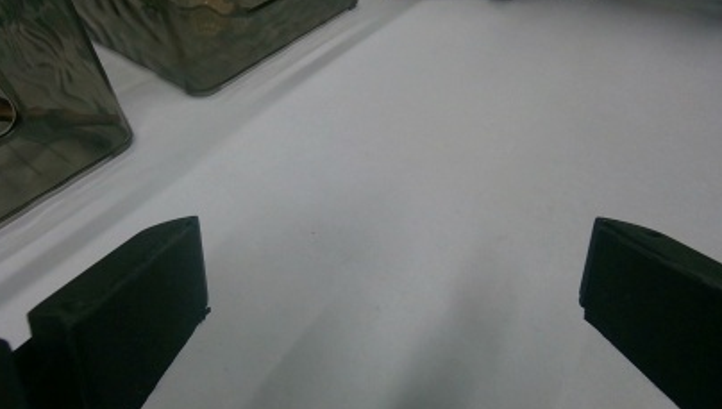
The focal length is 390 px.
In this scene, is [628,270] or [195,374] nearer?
[628,270]

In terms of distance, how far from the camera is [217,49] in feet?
0.63

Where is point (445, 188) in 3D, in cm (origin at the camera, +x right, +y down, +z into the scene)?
(3.9, -0.7, 17.8)

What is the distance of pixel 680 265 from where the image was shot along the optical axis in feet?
0.21

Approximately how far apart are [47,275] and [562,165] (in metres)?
0.23

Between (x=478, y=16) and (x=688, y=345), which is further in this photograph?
(x=478, y=16)

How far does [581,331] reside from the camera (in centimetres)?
14.1

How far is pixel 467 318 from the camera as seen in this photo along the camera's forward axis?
14.0 centimetres

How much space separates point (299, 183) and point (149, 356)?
0.372ft

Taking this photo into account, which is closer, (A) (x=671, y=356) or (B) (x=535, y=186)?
(A) (x=671, y=356)

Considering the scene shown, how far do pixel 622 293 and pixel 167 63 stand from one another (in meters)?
0.21

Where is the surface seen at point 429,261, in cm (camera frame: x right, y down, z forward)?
(2.7, 2.3, 15.4)

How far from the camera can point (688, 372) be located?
63 mm

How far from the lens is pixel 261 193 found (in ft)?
0.55

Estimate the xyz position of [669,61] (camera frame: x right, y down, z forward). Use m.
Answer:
(0.214, -0.099, 0.269)

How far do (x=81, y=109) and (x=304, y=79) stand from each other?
110mm

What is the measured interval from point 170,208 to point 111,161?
4.0cm

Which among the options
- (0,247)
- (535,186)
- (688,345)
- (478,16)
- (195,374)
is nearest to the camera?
(688,345)

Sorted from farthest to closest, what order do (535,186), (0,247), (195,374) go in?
(535,186)
(0,247)
(195,374)

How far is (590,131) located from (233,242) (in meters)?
0.20

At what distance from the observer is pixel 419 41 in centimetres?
25.6

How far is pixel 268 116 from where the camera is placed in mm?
198

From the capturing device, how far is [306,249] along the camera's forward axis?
15.2 centimetres
